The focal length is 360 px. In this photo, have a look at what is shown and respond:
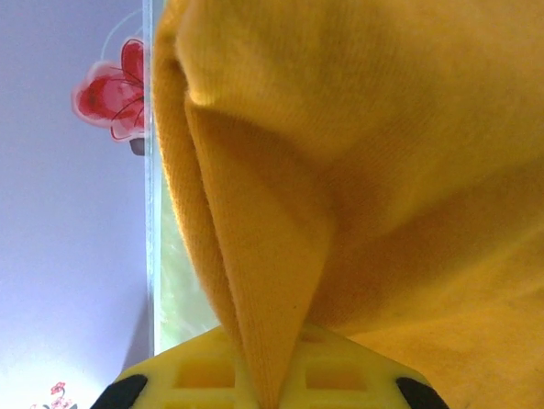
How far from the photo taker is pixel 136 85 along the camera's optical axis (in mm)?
240

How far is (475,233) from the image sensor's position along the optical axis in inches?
3.90

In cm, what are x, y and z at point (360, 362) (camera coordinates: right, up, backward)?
(1.7, -3.0, -6.9)

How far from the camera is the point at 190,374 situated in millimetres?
69

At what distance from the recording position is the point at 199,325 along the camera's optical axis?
0.767 feet

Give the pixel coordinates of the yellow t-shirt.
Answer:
(384, 167)

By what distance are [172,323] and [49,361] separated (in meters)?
0.114

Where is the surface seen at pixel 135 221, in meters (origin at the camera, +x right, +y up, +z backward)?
(-0.110, -0.014, -0.288)

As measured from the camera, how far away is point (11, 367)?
0.250 m

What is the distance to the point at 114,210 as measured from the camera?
0.877 feet

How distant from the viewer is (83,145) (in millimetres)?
227

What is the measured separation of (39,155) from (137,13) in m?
0.105

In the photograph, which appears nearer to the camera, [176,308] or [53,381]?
[176,308]

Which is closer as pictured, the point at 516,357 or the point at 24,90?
the point at 516,357

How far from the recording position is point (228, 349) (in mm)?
72

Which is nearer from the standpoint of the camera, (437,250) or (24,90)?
(437,250)

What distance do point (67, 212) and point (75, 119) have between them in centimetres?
6.3
